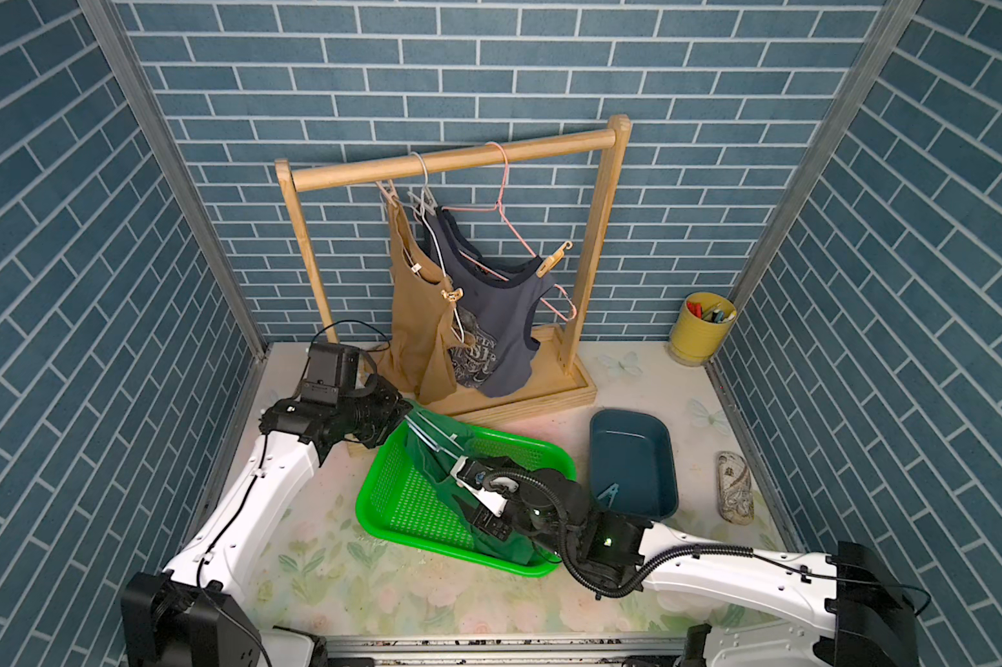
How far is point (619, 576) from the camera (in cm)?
54.9
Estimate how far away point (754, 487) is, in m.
0.990
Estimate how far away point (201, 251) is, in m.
1.014
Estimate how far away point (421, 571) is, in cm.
86.7
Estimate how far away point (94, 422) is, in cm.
71.9
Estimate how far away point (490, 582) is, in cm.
85.8
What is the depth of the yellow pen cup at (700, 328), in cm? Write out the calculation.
Endpoints: (674, 319), (726, 338)
Actual span ≈ 13.3 cm
Apparent span = √((726 − 674)² + (338 − 319)²) = 55 px
Focal length ≈ 480 px
Distance from the camera = focal length × actual span / apparent span = 480 × 13.3 / 55 = 116.1 cm
